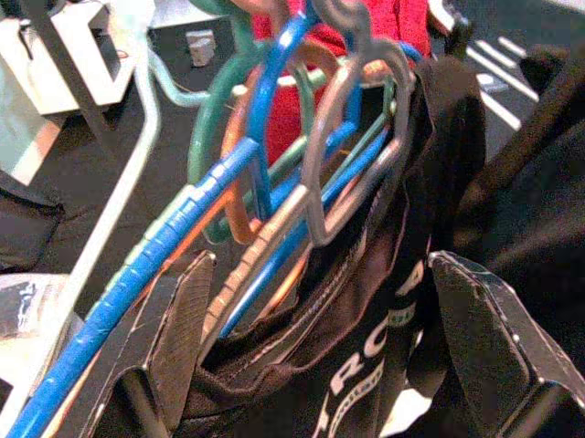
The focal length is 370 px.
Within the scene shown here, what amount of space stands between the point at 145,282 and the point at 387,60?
13.4cm

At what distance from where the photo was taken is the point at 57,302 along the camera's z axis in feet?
2.156

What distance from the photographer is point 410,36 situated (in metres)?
0.994

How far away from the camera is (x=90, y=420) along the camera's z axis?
0.198 feet

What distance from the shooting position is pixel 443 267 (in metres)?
0.101

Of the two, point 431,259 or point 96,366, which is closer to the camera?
point 96,366

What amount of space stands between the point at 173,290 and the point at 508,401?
7.2cm

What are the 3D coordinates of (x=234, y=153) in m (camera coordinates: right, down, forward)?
(-0.020, -0.021, 0.120)

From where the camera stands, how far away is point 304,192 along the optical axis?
5.49 inches

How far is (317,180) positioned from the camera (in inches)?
5.55

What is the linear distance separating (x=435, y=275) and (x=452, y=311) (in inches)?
0.50

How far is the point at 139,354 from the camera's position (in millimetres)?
67

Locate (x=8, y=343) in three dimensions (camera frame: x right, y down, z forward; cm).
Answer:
(-46.6, 20.7, 59.2)

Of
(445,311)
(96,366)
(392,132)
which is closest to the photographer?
(96,366)

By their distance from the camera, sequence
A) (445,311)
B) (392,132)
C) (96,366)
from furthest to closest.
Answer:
1. (392,132)
2. (445,311)
3. (96,366)

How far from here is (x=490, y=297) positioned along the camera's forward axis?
80mm

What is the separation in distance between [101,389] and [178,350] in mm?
17

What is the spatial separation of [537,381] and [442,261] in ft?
0.136

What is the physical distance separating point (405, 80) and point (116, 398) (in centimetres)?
17.0

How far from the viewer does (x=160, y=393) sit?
69mm

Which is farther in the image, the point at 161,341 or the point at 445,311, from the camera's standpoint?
the point at 445,311

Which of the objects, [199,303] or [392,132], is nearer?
[199,303]

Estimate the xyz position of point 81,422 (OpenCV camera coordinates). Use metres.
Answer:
(-0.036, 0.034, 0.060)
